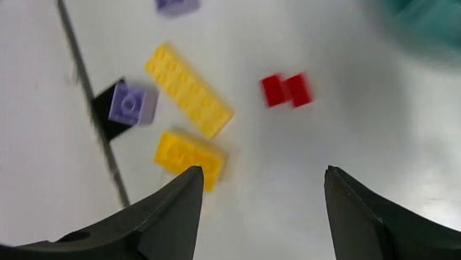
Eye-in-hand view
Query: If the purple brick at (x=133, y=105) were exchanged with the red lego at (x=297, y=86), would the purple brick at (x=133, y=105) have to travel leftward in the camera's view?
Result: no
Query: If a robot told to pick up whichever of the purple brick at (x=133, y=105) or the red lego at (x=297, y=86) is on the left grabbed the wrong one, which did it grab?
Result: the red lego
